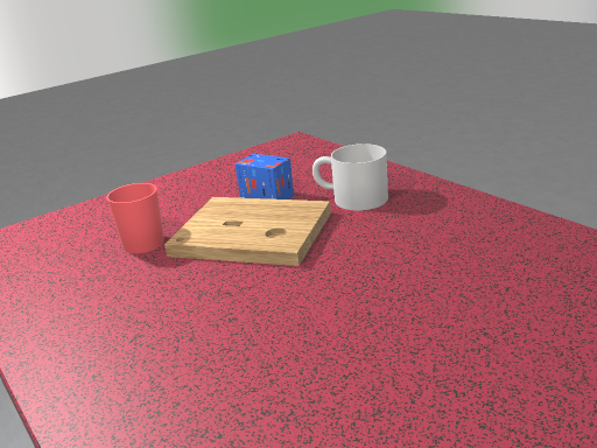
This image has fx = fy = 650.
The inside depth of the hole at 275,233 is 0.8 centimetres.
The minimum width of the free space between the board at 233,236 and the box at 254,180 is 0.9 centimetres.
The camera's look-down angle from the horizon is 26°.
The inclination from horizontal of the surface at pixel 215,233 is 0°.
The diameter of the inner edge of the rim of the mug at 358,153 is 7.4 centimetres.
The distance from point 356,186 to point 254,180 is 15.2 centimetres.
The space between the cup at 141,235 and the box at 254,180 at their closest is 13.4 centimetres.
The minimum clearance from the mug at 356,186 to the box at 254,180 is 3.1 centimetres.
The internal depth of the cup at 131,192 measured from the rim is 7.2 centimetres.
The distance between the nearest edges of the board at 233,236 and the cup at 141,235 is 2.3 centimetres.
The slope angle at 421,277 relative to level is 0°.
